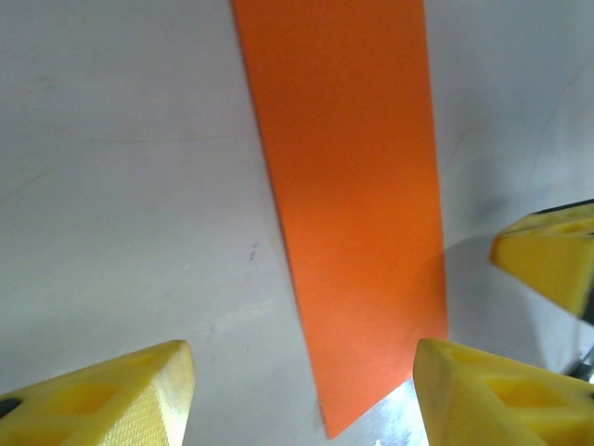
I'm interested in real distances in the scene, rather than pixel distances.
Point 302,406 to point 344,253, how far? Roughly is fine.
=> 72 millimetres
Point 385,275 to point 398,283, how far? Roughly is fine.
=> 13 millimetres
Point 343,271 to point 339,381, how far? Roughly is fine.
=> 56 millimetres
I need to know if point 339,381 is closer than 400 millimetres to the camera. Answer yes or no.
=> yes
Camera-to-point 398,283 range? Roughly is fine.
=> 194 millimetres
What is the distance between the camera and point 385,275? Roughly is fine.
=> 186 millimetres
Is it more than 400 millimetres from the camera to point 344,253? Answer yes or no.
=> no
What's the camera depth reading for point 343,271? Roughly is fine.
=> 168 millimetres
